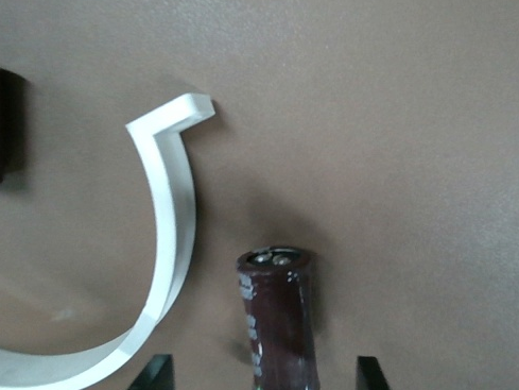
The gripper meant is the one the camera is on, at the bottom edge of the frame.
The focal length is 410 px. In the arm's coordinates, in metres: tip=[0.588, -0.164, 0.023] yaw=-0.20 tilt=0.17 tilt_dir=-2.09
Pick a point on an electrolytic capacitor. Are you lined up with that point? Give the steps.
Electrolytic capacitor: pixel (279, 328)
Where the gripper would land: (264, 386)
Offset right in the image ≈ 0.008 m
Offset up in the image ≈ 0.028 m
Image right, in the arm's axes = (cos(yaw), sin(yaw)) = (cos(-0.20), sin(-0.20)) = (0.980, -0.199)
Image up, in the arm's axes = (-sin(yaw), cos(yaw)) = (0.199, 0.980)
Move = offset right * image right + offset up * image up = 0.008 * (0.980, -0.199) + 0.028 * (0.199, 0.980) = (0.013, 0.026) m
Target = tip + move = (0.588, -0.164) + (0.013, 0.026) = (0.601, -0.138) m
Length of the move = sqrt(0.013^2 + 0.026^2) = 0.029 m
Lined up (within 0.02 m)? 0.029 >= 0.02, so no
